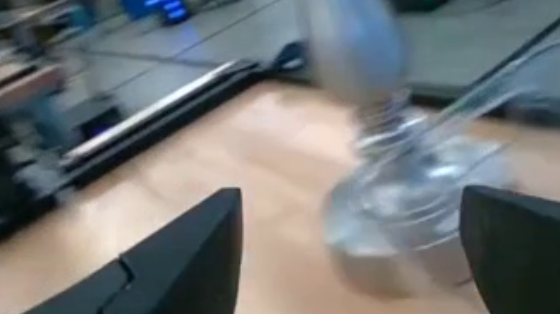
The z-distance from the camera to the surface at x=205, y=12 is 197 in.
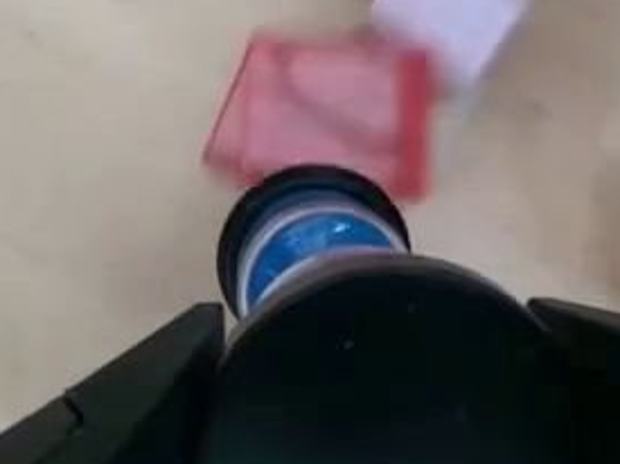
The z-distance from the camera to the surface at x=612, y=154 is 11 in.
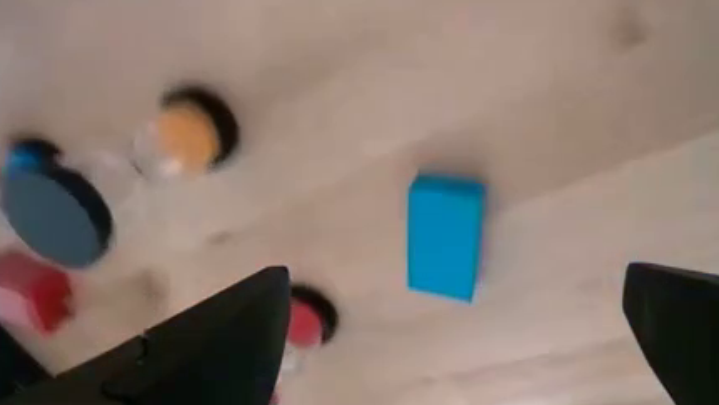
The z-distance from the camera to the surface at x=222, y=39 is 10 in.
